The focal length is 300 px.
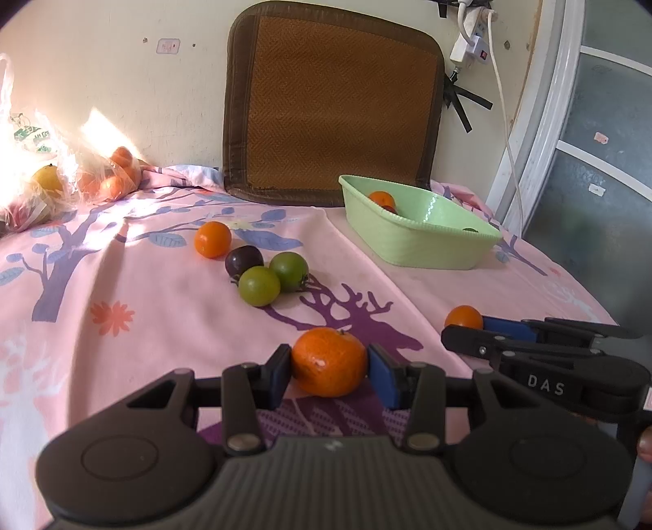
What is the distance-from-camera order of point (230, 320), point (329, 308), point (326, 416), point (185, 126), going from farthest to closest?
point (185, 126)
point (329, 308)
point (230, 320)
point (326, 416)

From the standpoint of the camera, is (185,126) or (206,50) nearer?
(206,50)

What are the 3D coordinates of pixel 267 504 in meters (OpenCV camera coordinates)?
(-0.011, 0.039, 0.041)

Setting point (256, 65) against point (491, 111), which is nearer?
point (256, 65)

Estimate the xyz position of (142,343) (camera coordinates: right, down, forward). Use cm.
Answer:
(-11.2, 3.6, 15.0)

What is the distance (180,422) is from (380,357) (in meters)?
0.086

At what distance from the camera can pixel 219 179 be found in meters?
0.407

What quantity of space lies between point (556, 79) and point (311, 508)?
34.47 inches

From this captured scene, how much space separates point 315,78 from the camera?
0.393 metres

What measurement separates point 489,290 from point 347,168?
31.6cm

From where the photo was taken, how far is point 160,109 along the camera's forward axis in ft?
1.121

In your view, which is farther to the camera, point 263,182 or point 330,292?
point 263,182

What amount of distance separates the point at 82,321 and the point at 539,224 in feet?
2.682

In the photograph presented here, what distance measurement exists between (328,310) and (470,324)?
0.343 ft

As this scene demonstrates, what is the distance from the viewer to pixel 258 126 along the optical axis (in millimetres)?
409

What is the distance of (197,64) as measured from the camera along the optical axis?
324mm

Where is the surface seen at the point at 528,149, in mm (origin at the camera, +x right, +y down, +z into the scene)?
(489, -328, 596)

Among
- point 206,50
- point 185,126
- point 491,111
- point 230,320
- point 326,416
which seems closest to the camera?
point 326,416

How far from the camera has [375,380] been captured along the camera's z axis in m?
0.127

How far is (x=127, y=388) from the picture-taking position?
122mm

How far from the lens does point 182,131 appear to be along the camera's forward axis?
378 mm

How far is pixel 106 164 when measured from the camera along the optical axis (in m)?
0.293

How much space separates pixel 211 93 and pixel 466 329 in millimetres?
445
